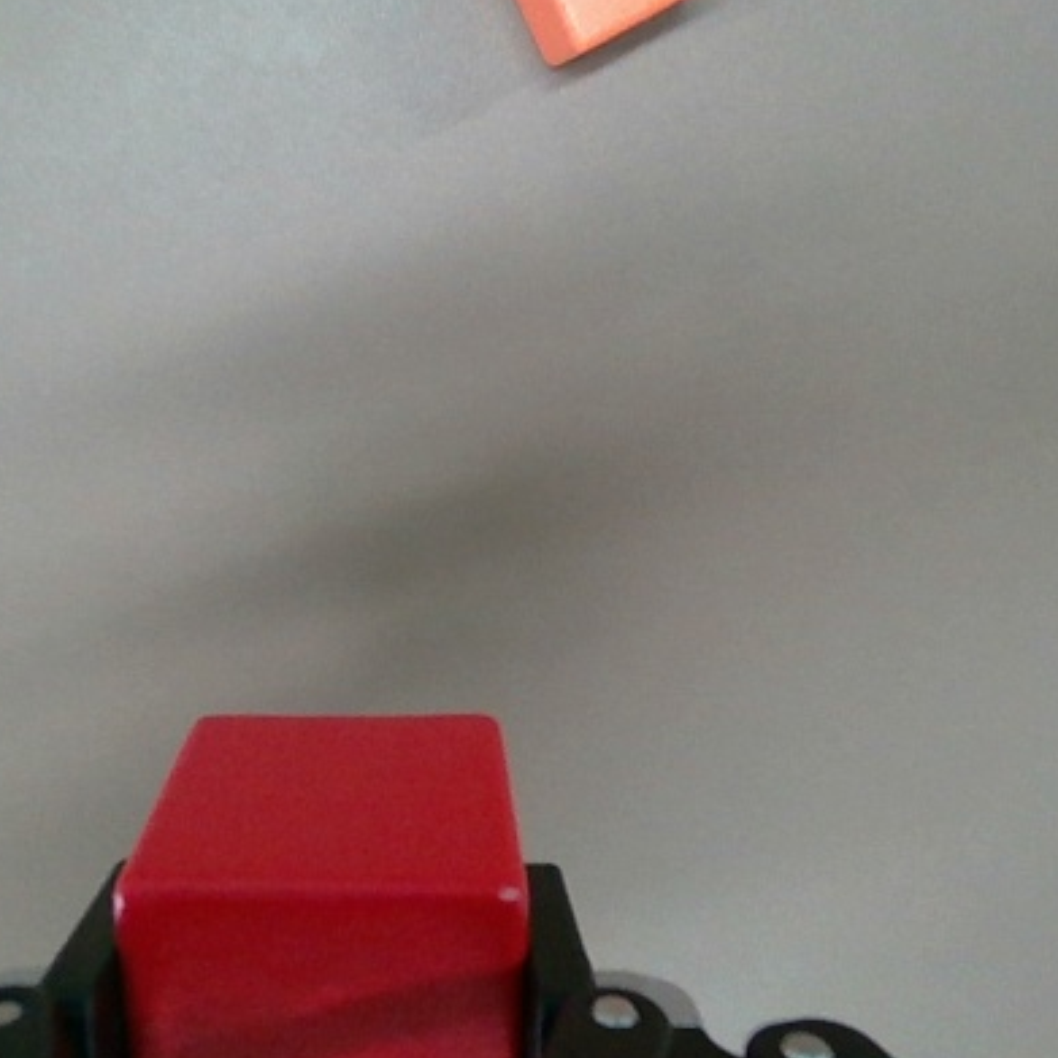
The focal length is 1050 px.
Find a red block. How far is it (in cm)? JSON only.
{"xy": [323, 926], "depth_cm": 12.3}
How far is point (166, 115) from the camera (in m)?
0.33
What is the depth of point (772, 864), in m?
0.43
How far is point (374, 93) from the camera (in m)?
0.34
